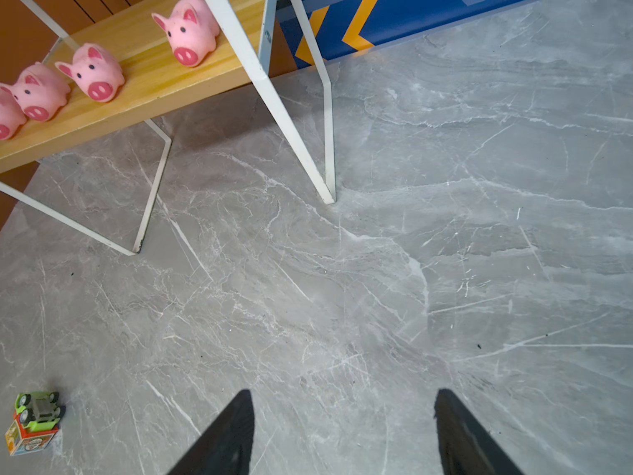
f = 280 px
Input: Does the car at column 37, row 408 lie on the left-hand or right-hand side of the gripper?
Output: left
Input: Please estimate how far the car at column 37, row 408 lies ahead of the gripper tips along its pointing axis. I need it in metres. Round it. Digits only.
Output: 0.13
